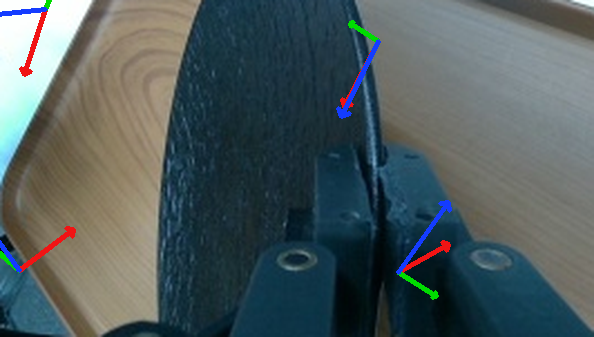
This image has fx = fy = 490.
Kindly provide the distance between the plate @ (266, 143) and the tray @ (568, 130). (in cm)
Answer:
Taking depth into account, the plate @ (266, 143) and the tray @ (568, 130) are 11.2 cm apart.
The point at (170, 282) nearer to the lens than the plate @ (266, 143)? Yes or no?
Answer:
No.
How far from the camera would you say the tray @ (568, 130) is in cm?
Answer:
The tray @ (568, 130) appears at a camera distance of 17.4 cm.
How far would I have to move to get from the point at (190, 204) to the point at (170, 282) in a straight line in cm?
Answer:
The point at (190, 204) and the point at (170, 282) are 3.9 cm apart.
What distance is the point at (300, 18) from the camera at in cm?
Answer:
From the lens, the point at (300, 18) is about 14.7 cm away.
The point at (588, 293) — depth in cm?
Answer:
Looking through the camera, the point at (588, 293) is about 16.2 cm away.
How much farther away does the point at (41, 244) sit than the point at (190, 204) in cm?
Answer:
How much farther the point at (41, 244) is than the point at (190, 204) from the camera: 12.5 cm.
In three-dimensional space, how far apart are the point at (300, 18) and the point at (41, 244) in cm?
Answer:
The point at (41, 244) lies at a distance from the point at (300, 18) of about 28.4 cm.
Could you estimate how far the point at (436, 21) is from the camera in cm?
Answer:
The camera is separated from the point at (436, 21) by 21.1 cm.
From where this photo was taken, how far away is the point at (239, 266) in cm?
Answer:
The depth of the point at (239, 266) is 18.0 cm.
